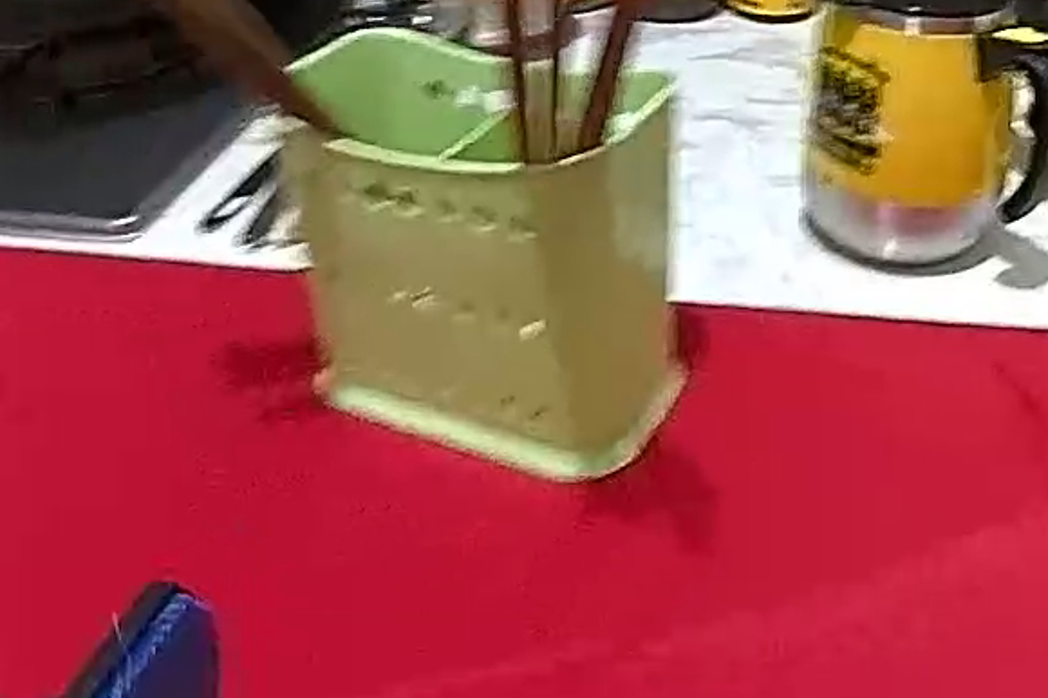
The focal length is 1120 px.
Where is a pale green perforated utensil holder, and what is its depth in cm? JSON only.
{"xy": [485, 301], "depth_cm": 38.7}
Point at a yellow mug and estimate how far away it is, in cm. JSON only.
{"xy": [907, 147], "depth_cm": 49.2}
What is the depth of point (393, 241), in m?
0.391
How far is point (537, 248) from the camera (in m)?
0.365
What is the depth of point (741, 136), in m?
0.665
